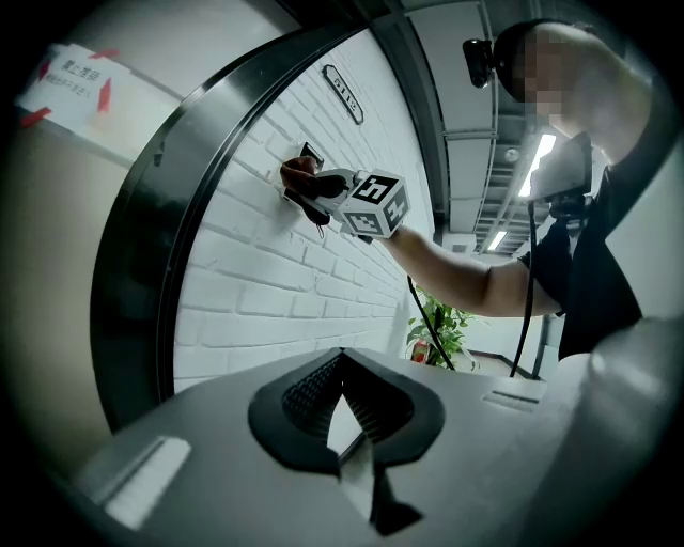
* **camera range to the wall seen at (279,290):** 335 mm
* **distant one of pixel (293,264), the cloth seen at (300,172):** pixel (293,264)
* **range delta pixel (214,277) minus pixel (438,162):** -1852 mm
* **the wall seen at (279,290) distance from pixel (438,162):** 3008 mm
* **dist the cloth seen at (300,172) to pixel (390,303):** 959 mm
